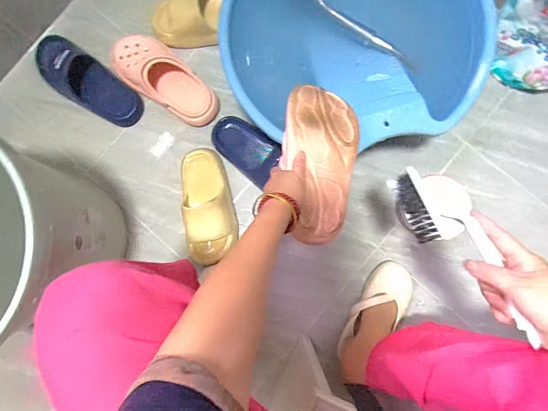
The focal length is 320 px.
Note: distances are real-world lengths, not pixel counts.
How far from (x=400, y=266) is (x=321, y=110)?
1.242ft

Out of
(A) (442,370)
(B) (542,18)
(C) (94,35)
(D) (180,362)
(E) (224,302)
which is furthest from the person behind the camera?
(C) (94,35)

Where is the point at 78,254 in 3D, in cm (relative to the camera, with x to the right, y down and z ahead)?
(-32.3, 8.1, 50.6)

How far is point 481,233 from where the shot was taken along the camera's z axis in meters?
0.384

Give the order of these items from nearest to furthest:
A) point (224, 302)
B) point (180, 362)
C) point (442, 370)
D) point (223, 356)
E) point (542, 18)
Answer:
point (180, 362), point (223, 356), point (224, 302), point (442, 370), point (542, 18)

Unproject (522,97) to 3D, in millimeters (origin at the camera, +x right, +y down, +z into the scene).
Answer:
(561, -243, 745)

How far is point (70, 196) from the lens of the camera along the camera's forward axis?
19.76 inches

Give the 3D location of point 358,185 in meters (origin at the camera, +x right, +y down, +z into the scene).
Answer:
(0.187, -0.044, 0.715)

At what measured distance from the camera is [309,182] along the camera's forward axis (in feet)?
1.554

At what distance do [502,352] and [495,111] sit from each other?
54.5 cm

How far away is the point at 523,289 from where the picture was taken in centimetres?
33.0

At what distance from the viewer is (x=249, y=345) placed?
10.82 inches

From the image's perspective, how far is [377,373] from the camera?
21.90 inches

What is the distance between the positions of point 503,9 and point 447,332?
0.628 m

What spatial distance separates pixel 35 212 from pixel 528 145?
0.953m

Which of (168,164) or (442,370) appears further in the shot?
(168,164)

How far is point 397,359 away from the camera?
0.548 meters

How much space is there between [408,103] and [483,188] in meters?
0.320

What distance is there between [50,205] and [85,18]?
1.971 ft

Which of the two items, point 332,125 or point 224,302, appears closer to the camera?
point 224,302

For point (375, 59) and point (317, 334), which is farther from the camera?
point (317, 334)

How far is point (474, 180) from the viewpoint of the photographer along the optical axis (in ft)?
2.443

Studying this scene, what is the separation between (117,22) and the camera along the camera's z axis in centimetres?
76.6
